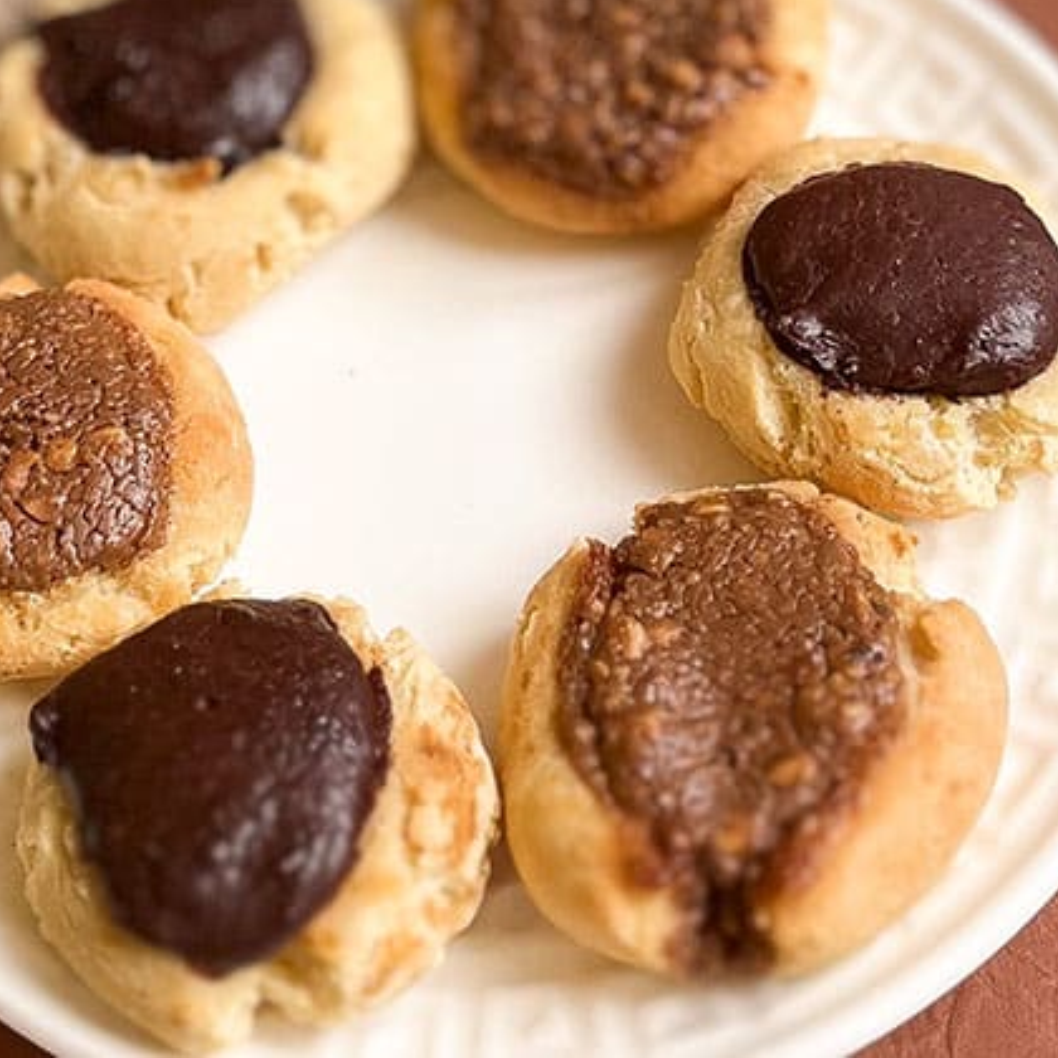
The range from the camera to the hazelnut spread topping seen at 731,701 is 300 millimetres.
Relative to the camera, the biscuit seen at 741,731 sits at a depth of 297 millimetres.
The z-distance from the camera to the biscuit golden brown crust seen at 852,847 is 289 millimetres.
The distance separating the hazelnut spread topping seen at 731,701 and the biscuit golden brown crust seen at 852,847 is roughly 20 millimetres.
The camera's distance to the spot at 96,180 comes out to 350 millimetres.
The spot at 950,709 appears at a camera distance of 297 millimetres.
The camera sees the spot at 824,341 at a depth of 321 millimetres.
